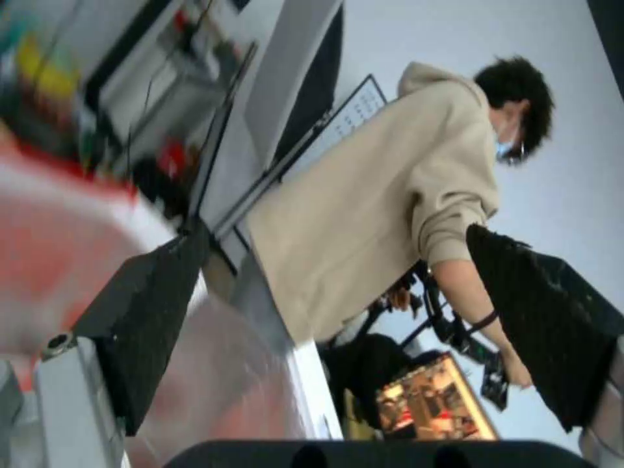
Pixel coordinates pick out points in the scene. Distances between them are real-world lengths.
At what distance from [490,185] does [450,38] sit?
2.078 metres

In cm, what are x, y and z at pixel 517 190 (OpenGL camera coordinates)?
(157.0, 24.5, -242.9)

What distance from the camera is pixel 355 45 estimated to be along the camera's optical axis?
2.418 meters

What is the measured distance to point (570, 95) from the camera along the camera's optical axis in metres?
2.379

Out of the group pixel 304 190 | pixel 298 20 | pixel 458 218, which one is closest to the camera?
pixel 458 218

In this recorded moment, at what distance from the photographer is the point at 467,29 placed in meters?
2.377

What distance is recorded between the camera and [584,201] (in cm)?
243.7

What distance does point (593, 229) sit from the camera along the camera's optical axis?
2.453 metres

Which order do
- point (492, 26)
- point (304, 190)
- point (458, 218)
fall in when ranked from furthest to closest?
1. point (492, 26)
2. point (304, 190)
3. point (458, 218)

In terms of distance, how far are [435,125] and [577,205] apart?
2434 mm

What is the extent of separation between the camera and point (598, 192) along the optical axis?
2.432 meters

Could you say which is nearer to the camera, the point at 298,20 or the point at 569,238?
the point at 298,20

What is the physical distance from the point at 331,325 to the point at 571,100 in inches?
102.53

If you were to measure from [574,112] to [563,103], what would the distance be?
3.99 inches

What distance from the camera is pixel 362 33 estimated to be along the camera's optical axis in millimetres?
2409

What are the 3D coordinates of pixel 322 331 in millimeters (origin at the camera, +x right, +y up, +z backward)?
(24, -201, -868)

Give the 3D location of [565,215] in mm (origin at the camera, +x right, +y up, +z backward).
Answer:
(1948, 102, -2440)

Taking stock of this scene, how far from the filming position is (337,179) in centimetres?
83.2

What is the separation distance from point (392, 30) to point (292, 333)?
216.5 cm

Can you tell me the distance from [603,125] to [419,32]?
1.491 meters

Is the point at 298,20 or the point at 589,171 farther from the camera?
the point at 589,171

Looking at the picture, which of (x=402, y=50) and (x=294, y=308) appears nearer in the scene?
(x=294, y=308)

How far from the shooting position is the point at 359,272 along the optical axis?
0.827 m
